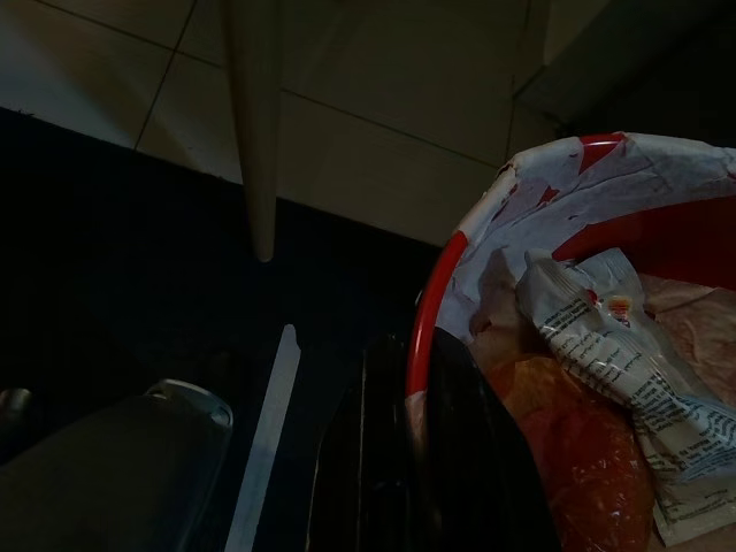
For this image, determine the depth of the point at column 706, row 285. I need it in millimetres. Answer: 166mm.
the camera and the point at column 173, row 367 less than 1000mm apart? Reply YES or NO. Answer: YES.
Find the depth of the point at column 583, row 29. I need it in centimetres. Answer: 72.9cm.
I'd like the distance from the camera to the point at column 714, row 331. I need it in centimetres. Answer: 15.9cm.
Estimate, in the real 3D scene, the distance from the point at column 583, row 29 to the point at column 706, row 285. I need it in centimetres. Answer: 71.8cm.
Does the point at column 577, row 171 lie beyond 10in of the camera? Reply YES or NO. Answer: NO.
